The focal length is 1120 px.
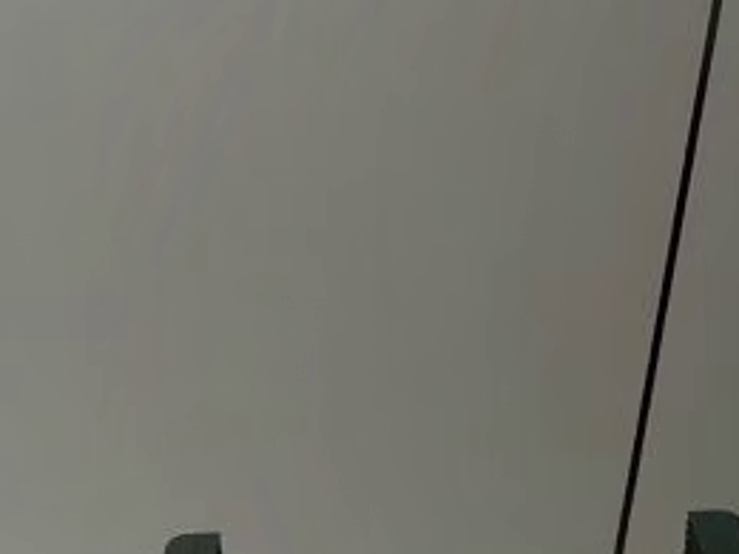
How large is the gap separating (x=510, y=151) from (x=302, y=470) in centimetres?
16.6

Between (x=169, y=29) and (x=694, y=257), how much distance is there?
0.769 feet

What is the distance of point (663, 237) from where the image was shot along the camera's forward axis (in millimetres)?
455

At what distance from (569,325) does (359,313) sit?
0.089 m

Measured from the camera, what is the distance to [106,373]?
0.495 m

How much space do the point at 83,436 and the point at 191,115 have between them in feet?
0.497

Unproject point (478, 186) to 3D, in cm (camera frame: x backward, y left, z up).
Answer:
(-45.8, -4.6, 3.8)

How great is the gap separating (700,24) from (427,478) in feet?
0.732

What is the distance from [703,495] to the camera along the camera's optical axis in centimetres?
47.9

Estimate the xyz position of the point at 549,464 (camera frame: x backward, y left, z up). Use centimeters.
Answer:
(-48.4, -7.8, -8.1)

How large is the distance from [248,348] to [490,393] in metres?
0.105

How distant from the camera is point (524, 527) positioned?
0.492 meters

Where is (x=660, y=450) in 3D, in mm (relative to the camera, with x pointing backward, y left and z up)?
(-476, -125, -74)

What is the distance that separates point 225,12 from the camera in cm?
45.2

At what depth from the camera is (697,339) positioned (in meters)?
0.463

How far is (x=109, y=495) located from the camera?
1.668 ft

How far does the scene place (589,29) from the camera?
438 millimetres

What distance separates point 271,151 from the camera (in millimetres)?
464
